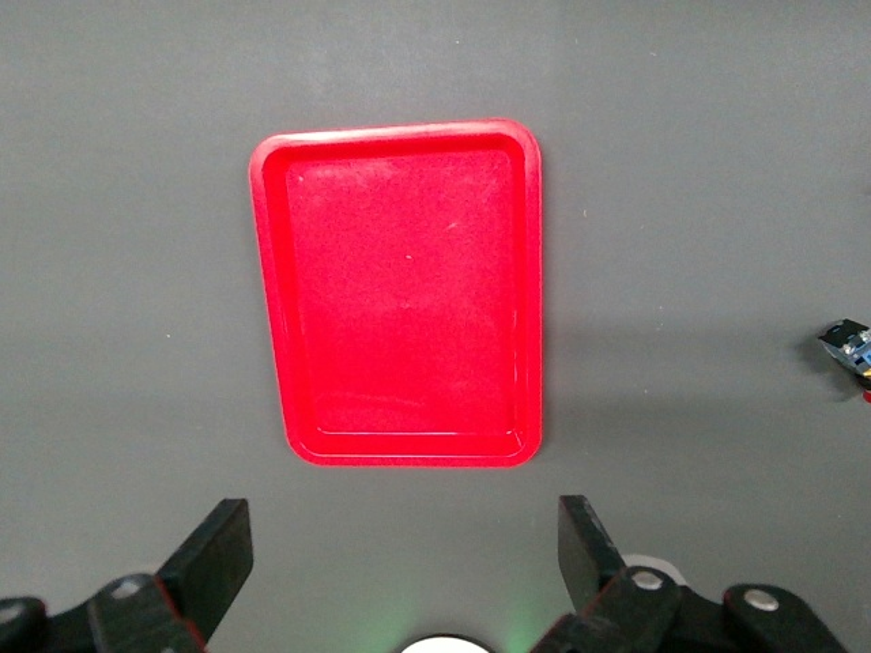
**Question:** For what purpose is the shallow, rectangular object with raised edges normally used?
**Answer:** Holding or carrying items

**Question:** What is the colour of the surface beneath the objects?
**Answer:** The surface is grey.

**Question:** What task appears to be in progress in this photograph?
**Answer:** No specific task is evident, although an open gripper is positioned near an empty tray.

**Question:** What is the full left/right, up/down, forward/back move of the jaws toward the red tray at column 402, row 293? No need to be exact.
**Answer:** 3 cm left, 7 cm up, 37 cm forward

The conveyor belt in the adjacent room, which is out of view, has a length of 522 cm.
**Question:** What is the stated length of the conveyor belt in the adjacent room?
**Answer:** The stated length of the conveyor belt is 522 cm.

